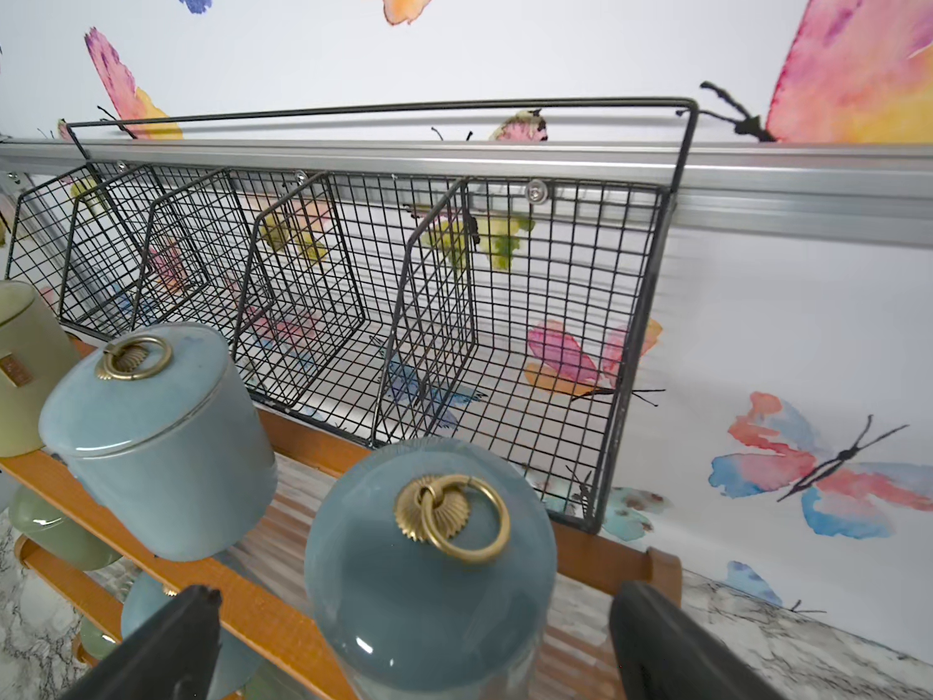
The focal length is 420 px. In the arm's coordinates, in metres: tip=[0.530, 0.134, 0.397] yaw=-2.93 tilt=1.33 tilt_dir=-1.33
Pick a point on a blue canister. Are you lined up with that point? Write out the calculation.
Blue canister: at (452, 571)
Spot straight below the gripper: (432, 644)
Error right in the picture ~ 0.006 m
Error up in the picture ~ 0.015 m
Picture right, in the arm's axes = (cos(yaw), sin(yaw)) = (cos(-2.93), sin(-2.93)) = (-0.978, -0.210)
Picture up, in the arm's axes = (-sin(yaw), cos(yaw)) = (0.210, -0.978)
Move = error right * picture right + error up * picture up = 0.006 * (-0.978, -0.210) + 0.015 * (0.210, -0.978) = (-0.003, -0.016) m
New position = tip + move = (0.530, 0.134) + (-0.003, -0.016) = (0.527, 0.118) m
Distance to move = sqrt((-0.003)**2 + (-0.016)**2) = 0.016 m
Lined up (within 0.02 m)? 0.016 < 0.02, so yes
